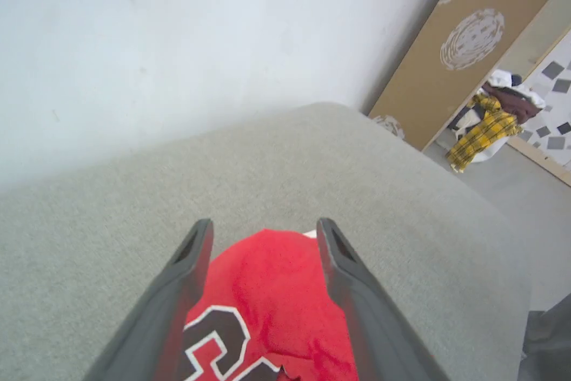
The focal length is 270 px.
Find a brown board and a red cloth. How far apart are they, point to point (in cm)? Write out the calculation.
Brown board: at (444, 64), depth ≈ 80.5 cm
Red cloth: at (267, 293), depth ≈ 18.1 cm
Difference across the image ≈ 69.3 cm
Depth difference = 80.5 − 18.1 = 62.4 cm
Total distance = √(difference across the image² + depth difference²) = √(69.3² + 62.4²) = 93.3 cm
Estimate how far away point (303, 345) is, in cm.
16.8
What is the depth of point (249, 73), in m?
0.540
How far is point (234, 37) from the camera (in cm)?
45.8
